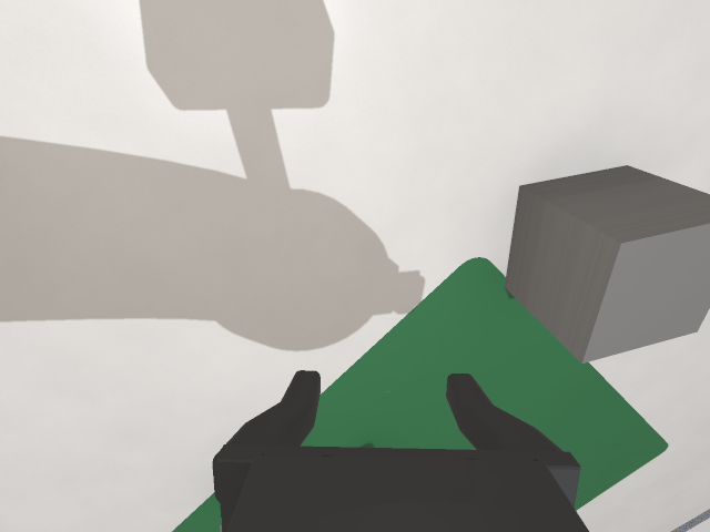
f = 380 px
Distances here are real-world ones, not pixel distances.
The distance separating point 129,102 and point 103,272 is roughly 7 cm.
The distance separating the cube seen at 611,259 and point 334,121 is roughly 11 cm.
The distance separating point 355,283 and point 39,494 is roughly 21 cm.
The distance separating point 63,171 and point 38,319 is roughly 7 cm.
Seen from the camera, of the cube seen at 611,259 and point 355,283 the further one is point 355,283.
